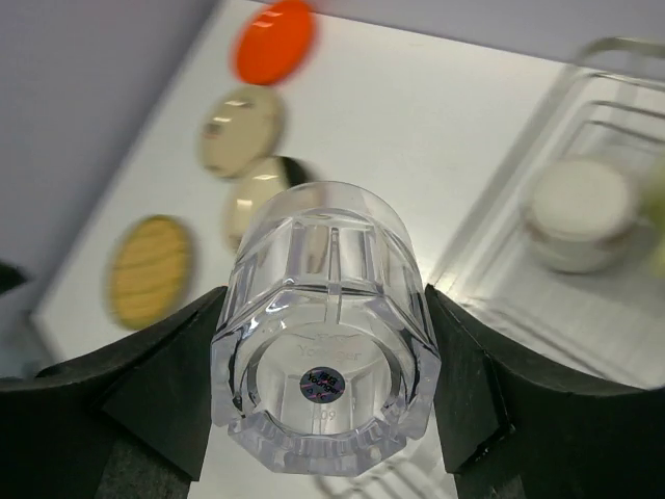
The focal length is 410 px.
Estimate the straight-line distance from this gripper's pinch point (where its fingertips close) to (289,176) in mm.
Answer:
412

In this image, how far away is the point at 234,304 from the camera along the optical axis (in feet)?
0.367

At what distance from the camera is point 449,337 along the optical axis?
0.362 feet

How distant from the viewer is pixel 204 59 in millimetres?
729

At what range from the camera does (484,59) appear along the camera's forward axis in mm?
462

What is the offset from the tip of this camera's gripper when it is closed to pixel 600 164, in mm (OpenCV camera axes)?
(180, -74, 124)

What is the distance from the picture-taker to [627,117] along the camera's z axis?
0.375 m

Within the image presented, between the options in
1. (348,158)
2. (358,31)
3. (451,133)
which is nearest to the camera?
(451,133)

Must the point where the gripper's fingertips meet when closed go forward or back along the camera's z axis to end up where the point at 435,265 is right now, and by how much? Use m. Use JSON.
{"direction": "forward", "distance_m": 0.274}

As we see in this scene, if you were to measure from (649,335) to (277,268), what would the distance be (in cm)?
34.2

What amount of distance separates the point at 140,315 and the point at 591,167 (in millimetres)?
586

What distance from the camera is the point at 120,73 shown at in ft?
2.351

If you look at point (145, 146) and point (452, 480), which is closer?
point (452, 480)

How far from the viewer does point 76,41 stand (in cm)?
65.3

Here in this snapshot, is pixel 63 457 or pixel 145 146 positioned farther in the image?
pixel 145 146

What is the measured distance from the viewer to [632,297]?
0.334 m

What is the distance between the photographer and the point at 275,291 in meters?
0.105

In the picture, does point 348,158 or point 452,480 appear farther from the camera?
point 348,158

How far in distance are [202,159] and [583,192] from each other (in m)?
0.533

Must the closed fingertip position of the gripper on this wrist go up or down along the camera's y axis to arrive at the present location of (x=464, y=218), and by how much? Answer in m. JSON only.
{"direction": "up", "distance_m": 0.048}

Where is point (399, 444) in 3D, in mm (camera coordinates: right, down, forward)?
(17, 57, 118)

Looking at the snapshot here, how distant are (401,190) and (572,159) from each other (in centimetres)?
20.5

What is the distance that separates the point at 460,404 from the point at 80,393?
3.21 inches

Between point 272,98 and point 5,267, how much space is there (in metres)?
0.401

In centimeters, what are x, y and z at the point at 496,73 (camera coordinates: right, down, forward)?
(17.2, -19.3, 45.0)

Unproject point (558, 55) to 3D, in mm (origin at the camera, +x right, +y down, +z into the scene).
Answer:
(221, -195, 412)

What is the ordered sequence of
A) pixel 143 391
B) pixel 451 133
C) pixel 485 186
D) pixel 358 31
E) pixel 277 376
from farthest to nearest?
pixel 358 31, pixel 451 133, pixel 485 186, pixel 277 376, pixel 143 391
